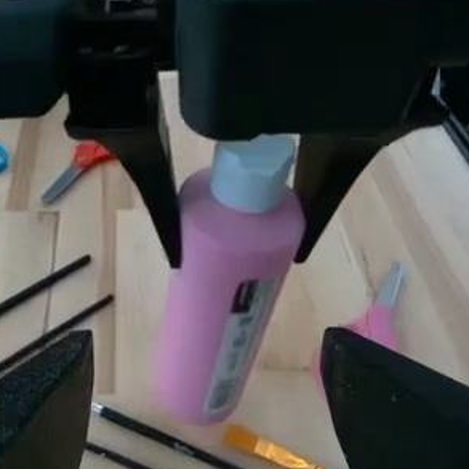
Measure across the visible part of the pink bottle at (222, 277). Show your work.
True size ≈ 4.1 cm
Edges: (177, 271), (280, 285)
Size in pixels = √((280 - 177)² + (285 - 271)²) = 104 px
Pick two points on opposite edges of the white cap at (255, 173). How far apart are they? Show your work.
True size ≈ 2.5 cm
Edges: (213, 173), (288, 173)
Size in pixels = 288 - 213 = 75 px
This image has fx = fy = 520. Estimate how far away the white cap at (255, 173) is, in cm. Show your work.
Distance from the camera = focal length · true size / size in pixels = 520 · 2.5 / 75 = 17.3 cm
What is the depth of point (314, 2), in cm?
9.1
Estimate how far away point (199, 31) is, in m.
0.099
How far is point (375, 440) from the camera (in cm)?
8.5
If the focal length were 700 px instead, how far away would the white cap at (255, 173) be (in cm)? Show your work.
Distance from the camera = focal length · true size / size in pixels = 700 · 2.5 / 75 = 23.3 cm
